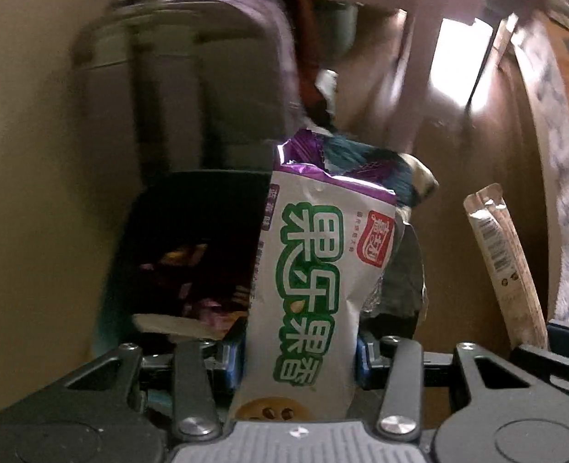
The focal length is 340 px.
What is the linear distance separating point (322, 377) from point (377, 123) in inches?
47.46

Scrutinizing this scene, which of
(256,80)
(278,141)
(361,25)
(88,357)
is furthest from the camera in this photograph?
(361,25)

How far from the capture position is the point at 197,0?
298mm

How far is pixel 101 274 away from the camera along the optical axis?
1.937 ft

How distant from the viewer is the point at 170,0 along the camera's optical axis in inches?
11.77

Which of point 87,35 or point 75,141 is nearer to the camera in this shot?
point 87,35

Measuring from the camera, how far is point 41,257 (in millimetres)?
444

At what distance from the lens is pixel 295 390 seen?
11.8 centimetres

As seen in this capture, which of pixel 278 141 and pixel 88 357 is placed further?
pixel 88 357

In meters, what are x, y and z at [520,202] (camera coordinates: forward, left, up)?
(1.005, -0.827, 0.108)

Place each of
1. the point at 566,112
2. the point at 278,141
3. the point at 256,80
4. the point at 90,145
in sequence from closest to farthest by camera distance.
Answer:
1. the point at 256,80
2. the point at 278,141
3. the point at 90,145
4. the point at 566,112

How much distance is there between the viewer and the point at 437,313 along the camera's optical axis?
89.6cm

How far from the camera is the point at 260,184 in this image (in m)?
0.340

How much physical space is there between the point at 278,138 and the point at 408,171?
33.4cm

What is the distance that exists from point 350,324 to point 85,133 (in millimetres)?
526

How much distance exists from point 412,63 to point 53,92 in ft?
1.951

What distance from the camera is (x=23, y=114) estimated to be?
0.351 meters

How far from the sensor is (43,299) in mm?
458

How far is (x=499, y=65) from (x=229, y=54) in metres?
1.576

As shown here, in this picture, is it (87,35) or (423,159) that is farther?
(423,159)

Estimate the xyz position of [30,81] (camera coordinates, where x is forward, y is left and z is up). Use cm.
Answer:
(34.2, 34.8, 20.7)

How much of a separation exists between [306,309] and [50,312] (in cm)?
54.4

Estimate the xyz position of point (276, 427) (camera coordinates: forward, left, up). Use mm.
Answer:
(60, 2, -38)
